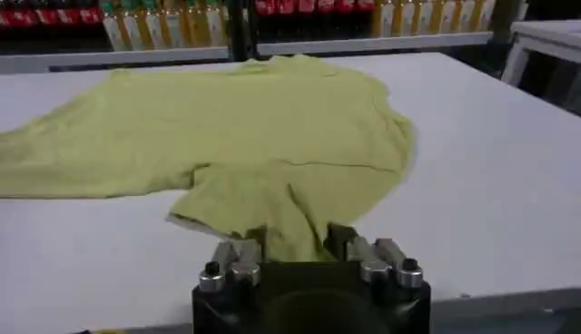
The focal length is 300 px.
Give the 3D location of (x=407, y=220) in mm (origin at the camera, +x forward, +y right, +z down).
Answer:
(229, 86, 36)

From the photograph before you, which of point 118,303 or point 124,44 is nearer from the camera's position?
point 118,303

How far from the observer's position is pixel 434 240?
8.34 inches

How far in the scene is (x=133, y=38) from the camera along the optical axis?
3.453 ft

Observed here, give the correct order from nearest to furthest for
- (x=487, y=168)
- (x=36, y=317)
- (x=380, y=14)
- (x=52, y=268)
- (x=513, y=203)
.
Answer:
(x=36, y=317) → (x=52, y=268) → (x=513, y=203) → (x=487, y=168) → (x=380, y=14)

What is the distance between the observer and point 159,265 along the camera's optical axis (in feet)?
0.647

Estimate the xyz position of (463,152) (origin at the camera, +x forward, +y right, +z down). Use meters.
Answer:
(0.297, 0.168, -0.021)

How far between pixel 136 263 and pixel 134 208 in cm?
5.7

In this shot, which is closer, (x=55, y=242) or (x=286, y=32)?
(x=55, y=242)

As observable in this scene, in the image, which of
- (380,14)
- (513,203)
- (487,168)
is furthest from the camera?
(380,14)

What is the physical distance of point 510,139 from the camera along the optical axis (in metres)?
0.316

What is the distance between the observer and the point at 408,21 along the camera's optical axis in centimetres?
107.1

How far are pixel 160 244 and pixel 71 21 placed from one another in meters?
1.210

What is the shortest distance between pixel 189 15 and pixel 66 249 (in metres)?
1.054

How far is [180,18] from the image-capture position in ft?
3.443

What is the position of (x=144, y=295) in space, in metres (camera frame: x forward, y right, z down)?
(0.180, -0.090, 0.074)

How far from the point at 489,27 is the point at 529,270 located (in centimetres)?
123.1

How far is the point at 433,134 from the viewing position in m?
0.328

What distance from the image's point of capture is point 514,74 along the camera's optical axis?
1.021 metres

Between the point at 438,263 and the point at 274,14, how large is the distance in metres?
1.081

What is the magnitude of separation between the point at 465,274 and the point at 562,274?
0.199 ft

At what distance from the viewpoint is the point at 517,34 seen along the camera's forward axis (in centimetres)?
99.5

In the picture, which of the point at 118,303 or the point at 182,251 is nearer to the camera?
the point at 118,303
